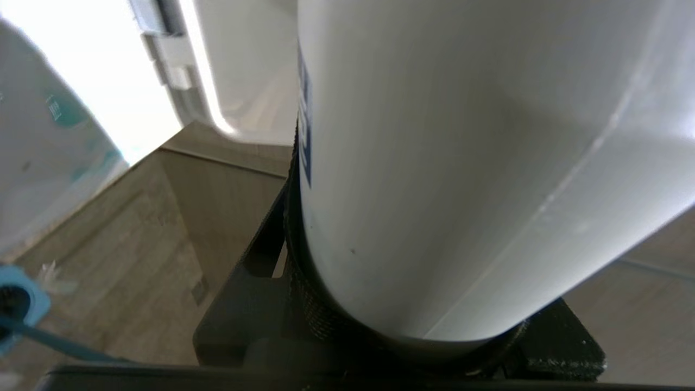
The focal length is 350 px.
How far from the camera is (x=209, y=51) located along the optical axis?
237mm

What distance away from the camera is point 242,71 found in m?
0.25

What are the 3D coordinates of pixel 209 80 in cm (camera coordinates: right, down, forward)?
(-9.9, -8.1, 24.8)

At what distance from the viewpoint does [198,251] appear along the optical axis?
0.79 m

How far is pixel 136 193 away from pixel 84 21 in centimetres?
51.0

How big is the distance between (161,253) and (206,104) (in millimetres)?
573

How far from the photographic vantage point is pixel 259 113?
0.27m

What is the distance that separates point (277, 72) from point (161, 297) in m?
0.67

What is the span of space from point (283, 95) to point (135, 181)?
512mm

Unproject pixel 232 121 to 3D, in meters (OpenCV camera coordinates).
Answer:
(-0.088, -0.056, 0.265)

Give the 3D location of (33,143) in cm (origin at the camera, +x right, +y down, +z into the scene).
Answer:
(-16.5, -2.7, 18.0)

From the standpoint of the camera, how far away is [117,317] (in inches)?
24.91

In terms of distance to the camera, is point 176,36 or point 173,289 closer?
point 176,36

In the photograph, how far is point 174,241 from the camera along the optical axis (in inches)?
29.53

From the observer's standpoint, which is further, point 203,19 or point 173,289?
point 173,289

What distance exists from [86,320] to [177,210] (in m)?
0.25

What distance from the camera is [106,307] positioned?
60.7cm

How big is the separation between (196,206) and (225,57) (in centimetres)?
52.6

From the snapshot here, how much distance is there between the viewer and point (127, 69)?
228 mm

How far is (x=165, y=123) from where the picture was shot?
0.26 metres

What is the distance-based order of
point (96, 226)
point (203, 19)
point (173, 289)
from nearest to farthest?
point (203, 19), point (96, 226), point (173, 289)

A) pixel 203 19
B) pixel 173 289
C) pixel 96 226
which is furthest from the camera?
pixel 173 289
